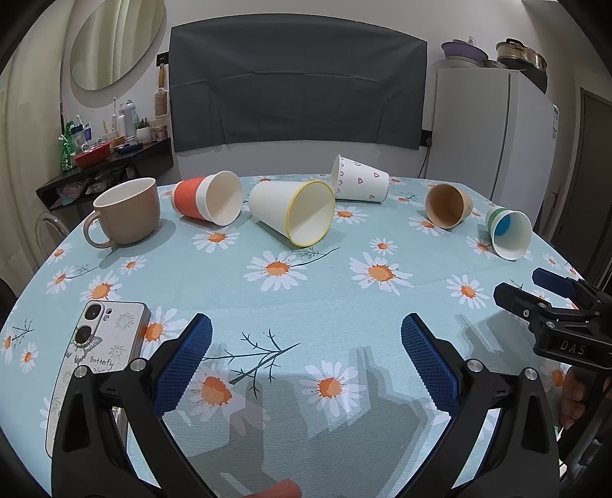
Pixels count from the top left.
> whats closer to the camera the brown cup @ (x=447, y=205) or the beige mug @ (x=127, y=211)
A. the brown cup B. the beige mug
B. the beige mug
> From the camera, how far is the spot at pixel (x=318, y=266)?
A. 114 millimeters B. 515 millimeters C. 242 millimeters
C. 242 millimeters
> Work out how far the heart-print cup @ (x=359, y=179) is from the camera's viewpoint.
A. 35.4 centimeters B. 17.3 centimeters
A. 35.4 centimeters
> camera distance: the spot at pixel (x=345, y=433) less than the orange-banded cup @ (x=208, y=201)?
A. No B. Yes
B. Yes
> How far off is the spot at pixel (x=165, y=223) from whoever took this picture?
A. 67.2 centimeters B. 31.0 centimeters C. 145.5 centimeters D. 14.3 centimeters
B. 31.0 centimeters
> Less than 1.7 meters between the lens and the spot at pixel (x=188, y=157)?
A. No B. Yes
B. Yes
